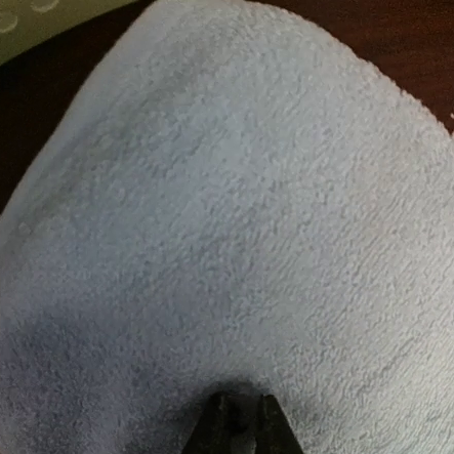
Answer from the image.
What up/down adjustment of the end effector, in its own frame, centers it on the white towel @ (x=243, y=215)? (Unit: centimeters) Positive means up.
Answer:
5.1
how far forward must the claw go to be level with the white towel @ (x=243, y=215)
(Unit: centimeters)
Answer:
2.7
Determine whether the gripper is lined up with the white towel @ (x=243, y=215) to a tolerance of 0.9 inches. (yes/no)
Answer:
No.
